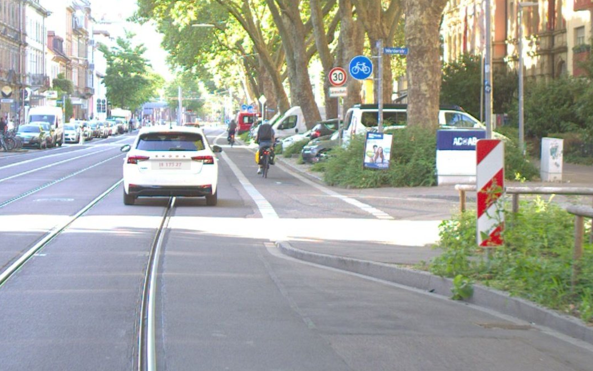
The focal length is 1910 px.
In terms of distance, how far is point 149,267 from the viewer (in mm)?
20048

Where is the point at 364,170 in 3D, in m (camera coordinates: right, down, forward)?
(1.66, -0.38, 47.29)

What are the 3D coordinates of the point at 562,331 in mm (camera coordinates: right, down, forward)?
(2115, 1153, 15366)

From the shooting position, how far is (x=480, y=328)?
15.1 meters

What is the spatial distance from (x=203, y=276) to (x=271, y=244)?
5.77 metres

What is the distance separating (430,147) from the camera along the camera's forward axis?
47539mm

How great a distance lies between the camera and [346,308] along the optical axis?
16.2 metres

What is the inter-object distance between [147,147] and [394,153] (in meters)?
14.3

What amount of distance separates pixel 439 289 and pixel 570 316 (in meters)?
3.21

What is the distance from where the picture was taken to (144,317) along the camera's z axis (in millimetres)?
14962

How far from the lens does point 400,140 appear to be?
47.0 metres

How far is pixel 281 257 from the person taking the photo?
72.8ft

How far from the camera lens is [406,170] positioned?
153 feet

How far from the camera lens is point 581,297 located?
1592 centimetres

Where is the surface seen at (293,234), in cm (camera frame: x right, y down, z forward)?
(-4, 68, 2658)

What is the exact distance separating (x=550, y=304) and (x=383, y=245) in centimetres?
814
